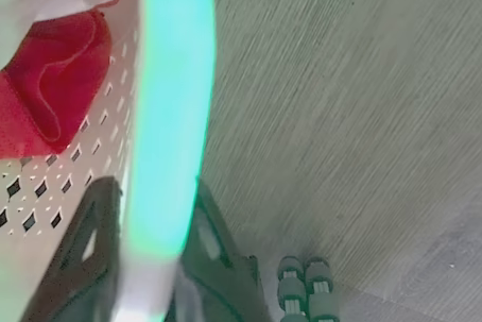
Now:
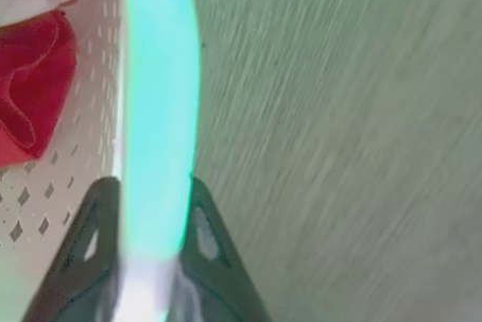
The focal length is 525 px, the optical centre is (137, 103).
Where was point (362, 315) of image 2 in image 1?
[355, 210]
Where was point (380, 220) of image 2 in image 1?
[379, 117]
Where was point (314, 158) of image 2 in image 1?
[335, 57]
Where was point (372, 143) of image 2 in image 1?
[380, 46]
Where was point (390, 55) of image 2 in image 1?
out of view
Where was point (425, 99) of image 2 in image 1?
[422, 11]
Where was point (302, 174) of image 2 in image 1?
[324, 70]
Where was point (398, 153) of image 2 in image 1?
[399, 56]
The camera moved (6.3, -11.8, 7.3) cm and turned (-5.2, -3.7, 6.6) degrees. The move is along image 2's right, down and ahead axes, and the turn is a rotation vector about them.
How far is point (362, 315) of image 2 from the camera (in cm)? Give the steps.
Same point in image 1: (355, 210)
Lens distortion: small
Without the rotation = (355, 210) rotated by (5.2, 3.7, -6.6) degrees = (401, 136)
Parallax in y = 136 − 315 = -179 px
Pixels from centre = 136 − 103 = 33 px
Depth = (focal length × move down − pixels from centre × move ahead) ÷ parallax = (525 × (-11.8) − 33 × 7.3) ÷ (-179) = (-6195 − 240.9) ÷ (-179) = -6435.9 ÷ (-179) = 36.0 cm
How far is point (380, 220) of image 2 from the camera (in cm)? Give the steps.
Same point in image 1: (379, 117)
Lens distortion: small
Without the rotation = (379, 117) rotated by (5.2, 3.7, -6.6) degrees = (420, 38)
Parallax in y = 38 − 220 = -182 px
Pixels from centre = 38 − 103 = -65 px
Depth = (focal length × move down − pixels from centre × move ahead) ÷ parallax = (525 × (-11.8) − (-65) × 7.3) ÷ (-182) = (-6195 − (-474.5)) ÷ (-182) = -5720.5 ÷ (-182) = 31.4 cm
